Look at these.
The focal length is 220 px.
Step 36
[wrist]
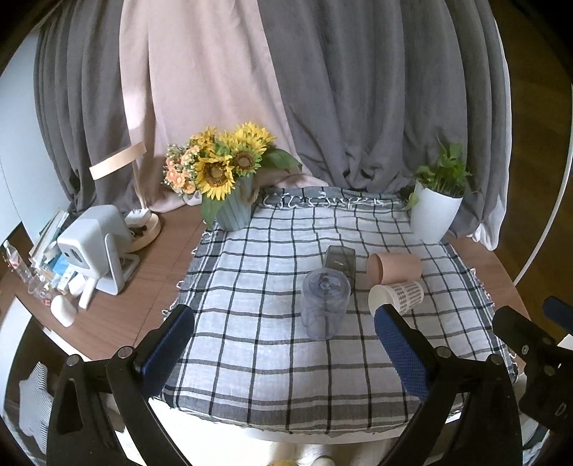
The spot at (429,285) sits 0.403 meters from the camera.
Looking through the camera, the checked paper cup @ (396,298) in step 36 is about 0.318 meters away.
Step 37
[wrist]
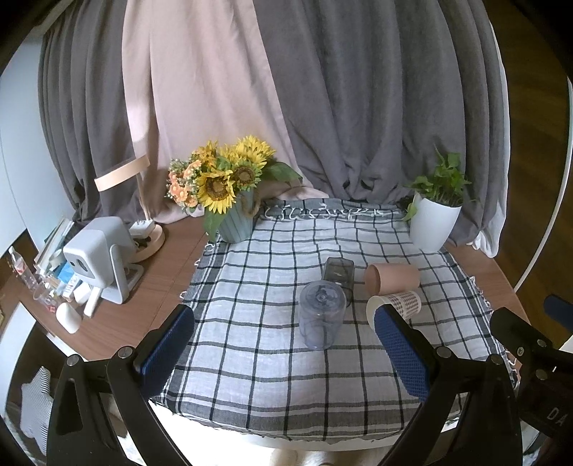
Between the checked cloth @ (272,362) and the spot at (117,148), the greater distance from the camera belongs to the spot at (117,148).
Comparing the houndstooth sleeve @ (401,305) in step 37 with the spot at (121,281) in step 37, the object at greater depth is the spot at (121,281) in step 37.
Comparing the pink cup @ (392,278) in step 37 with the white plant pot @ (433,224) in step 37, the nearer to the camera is the pink cup.
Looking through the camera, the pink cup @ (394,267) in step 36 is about 0.374 meters away.
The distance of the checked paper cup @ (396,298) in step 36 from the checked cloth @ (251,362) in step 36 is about 0.257 meters.
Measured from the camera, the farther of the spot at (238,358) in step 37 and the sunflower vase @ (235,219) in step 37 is the sunflower vase @ (235,219) in step 37.
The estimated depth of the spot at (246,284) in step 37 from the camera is 0.474 meters.
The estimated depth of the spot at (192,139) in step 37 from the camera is 0.549 meters.
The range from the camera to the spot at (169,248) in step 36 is 0.551 meters.
